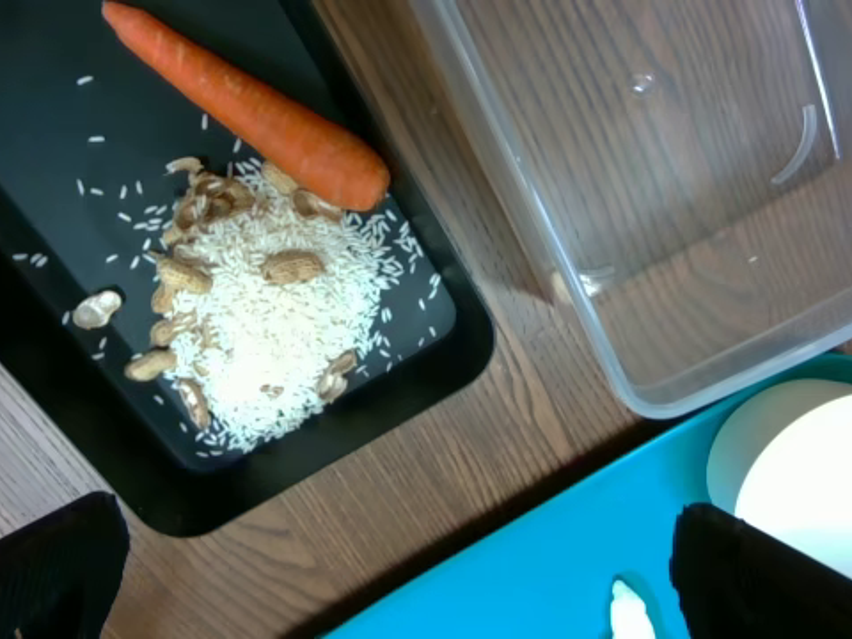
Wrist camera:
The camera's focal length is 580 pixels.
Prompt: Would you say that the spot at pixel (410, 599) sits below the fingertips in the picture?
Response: yes

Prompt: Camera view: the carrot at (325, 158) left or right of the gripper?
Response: left

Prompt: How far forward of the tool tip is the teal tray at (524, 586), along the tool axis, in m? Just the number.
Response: 0.169

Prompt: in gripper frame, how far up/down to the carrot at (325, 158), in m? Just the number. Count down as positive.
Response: -0.028

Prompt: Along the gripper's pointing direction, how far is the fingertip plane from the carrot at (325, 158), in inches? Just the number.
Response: 6.8

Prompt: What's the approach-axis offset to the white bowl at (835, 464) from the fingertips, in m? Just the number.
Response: 0.155

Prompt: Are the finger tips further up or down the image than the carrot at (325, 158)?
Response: down

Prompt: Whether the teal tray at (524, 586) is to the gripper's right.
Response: yes

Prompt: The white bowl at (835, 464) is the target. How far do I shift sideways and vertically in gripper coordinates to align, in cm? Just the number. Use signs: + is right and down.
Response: 21.7, 11.8

